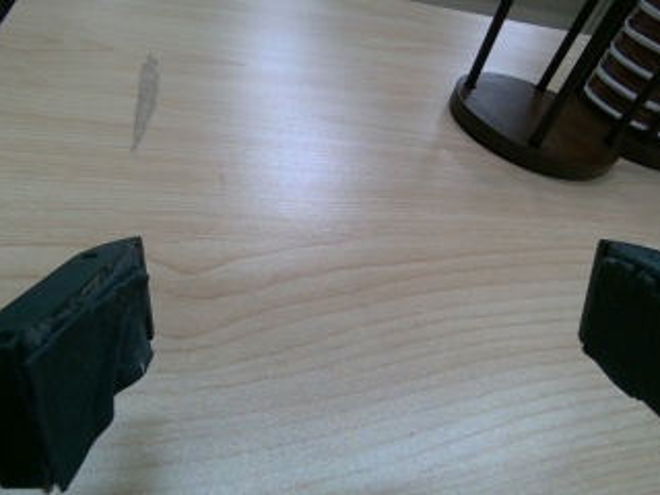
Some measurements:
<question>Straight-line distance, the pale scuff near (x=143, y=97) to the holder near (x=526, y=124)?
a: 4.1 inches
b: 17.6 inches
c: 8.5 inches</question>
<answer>c</answer>
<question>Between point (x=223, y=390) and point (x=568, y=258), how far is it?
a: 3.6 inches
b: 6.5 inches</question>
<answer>b</answer>
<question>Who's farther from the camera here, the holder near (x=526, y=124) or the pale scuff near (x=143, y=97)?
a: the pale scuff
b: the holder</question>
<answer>b</answer>
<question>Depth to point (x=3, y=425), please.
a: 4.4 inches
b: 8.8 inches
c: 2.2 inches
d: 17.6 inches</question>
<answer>c</answer>
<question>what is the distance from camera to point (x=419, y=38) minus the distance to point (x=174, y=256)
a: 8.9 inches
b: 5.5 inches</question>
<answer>a</answer>
